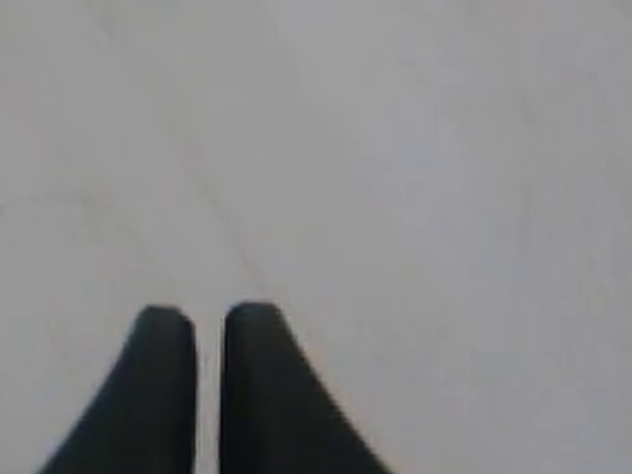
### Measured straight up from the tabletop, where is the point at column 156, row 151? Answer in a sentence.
It's 0 millimeters up.

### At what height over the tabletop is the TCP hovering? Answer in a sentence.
I'd estimate 151 millimeters.

